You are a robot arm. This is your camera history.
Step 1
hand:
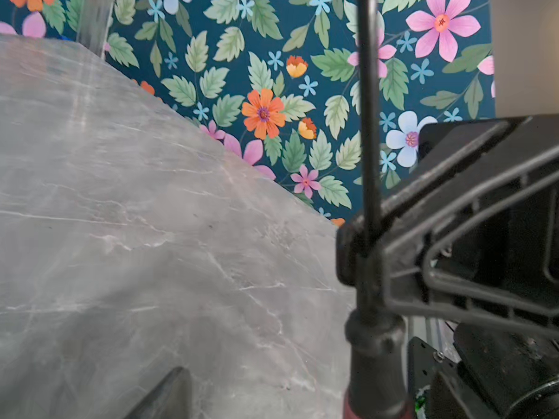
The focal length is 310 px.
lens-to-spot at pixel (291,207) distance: 50.5 centimetres.
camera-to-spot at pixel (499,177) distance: 7.4 centimetres.
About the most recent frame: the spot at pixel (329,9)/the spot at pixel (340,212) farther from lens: The spot at pixel (340,212).
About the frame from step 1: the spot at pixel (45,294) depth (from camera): 24.6 centimetres.
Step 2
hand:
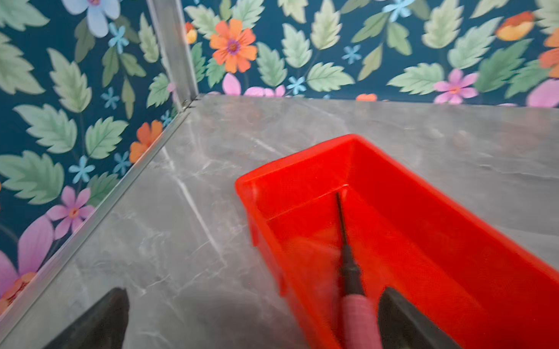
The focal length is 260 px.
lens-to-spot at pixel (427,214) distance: 21.2 centimetres.
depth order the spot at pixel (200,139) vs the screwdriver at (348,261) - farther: The spot at pixel (200,139).
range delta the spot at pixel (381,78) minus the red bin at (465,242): 23.6 centimetres.
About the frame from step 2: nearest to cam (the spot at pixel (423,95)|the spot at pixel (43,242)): The spot at pixel (43,242).
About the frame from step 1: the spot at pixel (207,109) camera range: 58.5 centimetres.
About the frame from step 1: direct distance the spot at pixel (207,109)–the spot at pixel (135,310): 40.5 centimetres.
